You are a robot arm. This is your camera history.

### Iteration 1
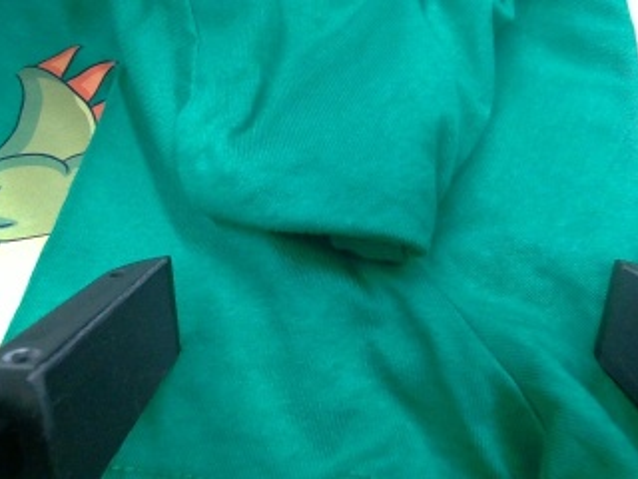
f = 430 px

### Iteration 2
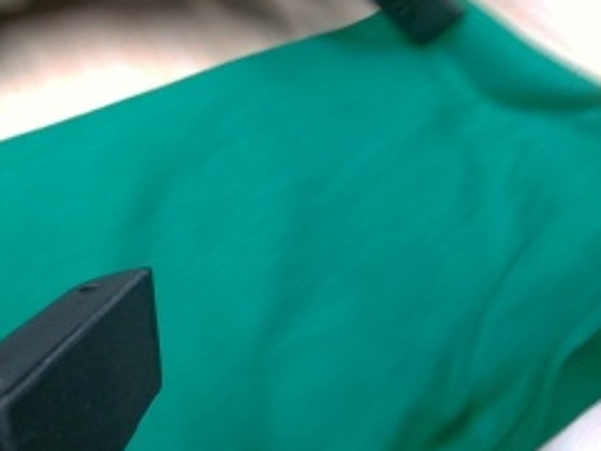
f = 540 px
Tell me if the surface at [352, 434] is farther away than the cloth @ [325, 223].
no
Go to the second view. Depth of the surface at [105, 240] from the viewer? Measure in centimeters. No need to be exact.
17
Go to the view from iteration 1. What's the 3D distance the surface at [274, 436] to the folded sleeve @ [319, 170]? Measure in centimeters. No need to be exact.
5
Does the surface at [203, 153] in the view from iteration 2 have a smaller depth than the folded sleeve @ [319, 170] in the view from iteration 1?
no
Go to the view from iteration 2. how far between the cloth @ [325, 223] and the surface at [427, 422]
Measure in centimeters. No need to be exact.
7
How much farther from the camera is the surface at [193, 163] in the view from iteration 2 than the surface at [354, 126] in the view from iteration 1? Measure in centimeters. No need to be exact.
10
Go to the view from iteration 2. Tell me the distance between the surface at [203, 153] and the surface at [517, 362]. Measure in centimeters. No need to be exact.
12
